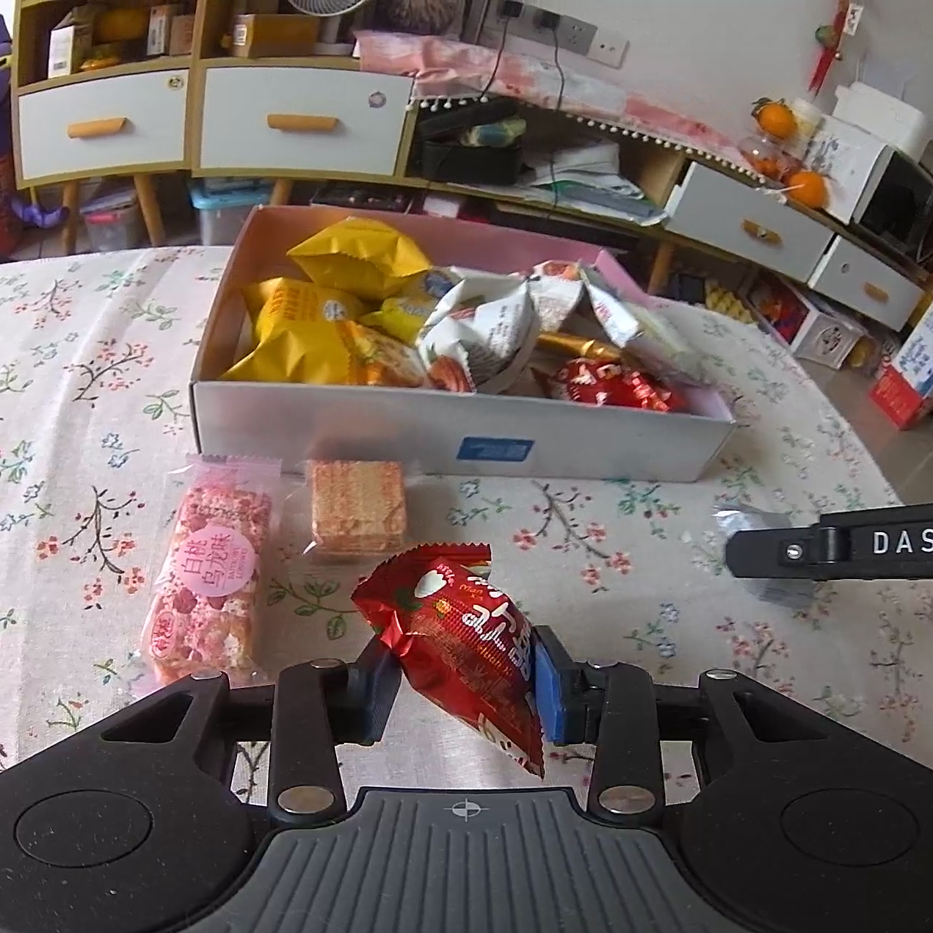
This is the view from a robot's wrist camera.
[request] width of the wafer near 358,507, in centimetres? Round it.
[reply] 4 centimetres
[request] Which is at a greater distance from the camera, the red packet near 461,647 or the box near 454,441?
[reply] the box
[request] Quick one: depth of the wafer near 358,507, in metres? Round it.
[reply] 0.20 metres
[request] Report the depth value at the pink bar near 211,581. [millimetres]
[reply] 161 millimetres
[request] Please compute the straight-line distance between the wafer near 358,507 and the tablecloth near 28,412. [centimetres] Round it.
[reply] 19 centimetres
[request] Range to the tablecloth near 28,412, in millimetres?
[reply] 213 millimetres
